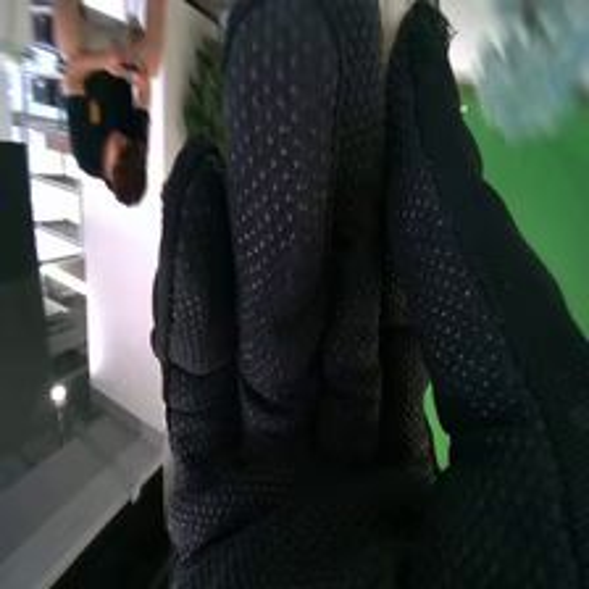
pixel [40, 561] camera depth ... 7.2 ft.
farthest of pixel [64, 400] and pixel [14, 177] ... Pixel [64, 400].
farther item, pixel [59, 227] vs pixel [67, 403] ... Pixel [59, 227].
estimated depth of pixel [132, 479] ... 9.2 ft.
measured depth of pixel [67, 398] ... 10.6 ft.
